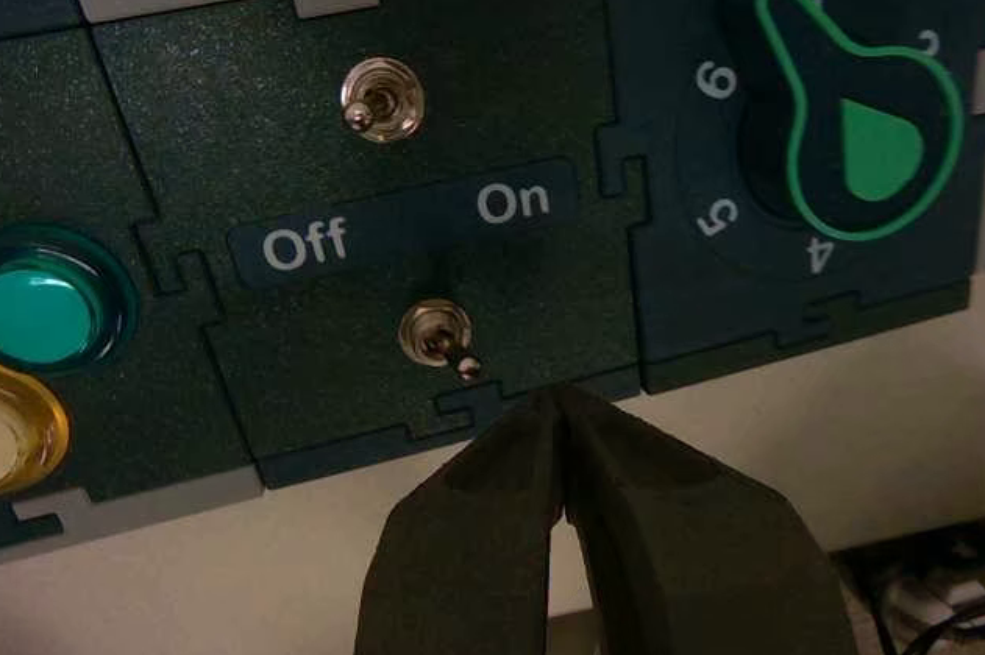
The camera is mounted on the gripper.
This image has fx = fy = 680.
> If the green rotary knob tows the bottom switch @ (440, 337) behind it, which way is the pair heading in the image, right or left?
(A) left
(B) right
(B) right
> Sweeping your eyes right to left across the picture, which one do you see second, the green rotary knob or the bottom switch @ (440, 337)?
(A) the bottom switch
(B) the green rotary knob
(A) the bottom switch
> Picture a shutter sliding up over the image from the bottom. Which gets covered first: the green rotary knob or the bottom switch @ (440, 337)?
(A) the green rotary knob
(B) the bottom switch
(B) the bottom switch
